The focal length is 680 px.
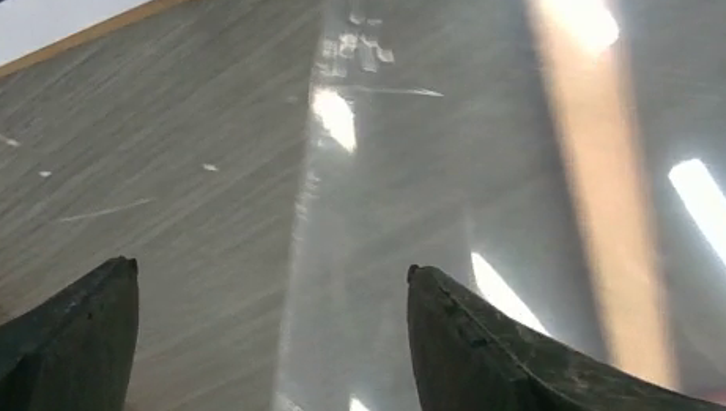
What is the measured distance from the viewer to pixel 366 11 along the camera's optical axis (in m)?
0.183

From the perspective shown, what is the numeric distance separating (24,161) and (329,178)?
0.100 m

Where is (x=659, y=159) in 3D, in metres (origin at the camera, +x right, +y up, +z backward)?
(0.087, 0.014, -0.213)

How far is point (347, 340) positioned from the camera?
0.262 metres

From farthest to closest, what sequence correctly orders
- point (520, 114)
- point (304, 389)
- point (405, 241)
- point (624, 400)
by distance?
point (304, 389)
point (405, 241)
point (520, 114)
point (624, 400)

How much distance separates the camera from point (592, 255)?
0.236m

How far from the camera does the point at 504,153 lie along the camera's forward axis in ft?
0.692

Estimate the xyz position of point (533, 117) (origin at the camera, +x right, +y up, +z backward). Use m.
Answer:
(0.048, 0.026, -0.203)

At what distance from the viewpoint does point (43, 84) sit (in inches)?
7.60

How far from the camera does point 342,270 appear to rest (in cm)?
24.0

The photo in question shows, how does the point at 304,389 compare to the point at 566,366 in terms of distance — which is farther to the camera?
the point at 304,389

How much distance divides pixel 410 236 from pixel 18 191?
0.133m

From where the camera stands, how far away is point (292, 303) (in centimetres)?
25.0

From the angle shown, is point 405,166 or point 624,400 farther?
point 405,166

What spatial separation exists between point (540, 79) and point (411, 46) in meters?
0.038

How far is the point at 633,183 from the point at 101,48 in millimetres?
164

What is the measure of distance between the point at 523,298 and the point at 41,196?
17.1 cm

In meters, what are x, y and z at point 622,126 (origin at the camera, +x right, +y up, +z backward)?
(0.074, 0.023, -0.206)

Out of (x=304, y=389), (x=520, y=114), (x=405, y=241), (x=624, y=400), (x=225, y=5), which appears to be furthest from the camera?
(x=304, y=389)

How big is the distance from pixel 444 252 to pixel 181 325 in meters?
0.104

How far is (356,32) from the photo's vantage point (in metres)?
0.186

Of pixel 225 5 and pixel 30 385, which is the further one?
pixel 225 5

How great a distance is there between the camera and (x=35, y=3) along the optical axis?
0.571 feet
